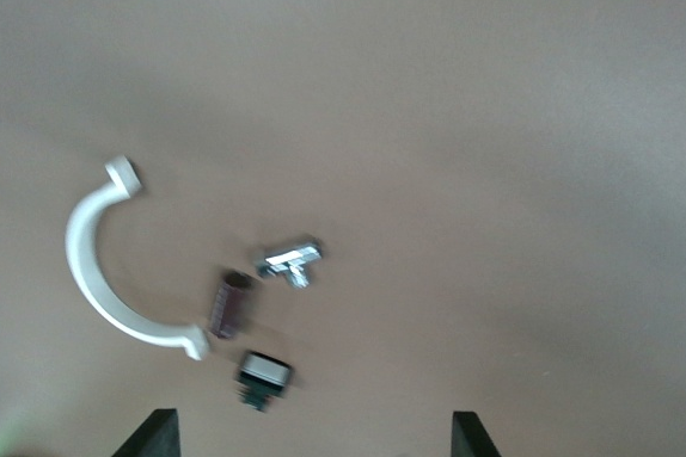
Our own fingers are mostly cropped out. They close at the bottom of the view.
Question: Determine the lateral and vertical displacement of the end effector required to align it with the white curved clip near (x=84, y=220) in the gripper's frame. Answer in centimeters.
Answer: left: 22.6; up: 7.7

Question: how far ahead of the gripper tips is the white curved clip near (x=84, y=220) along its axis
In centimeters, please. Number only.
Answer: 26.0

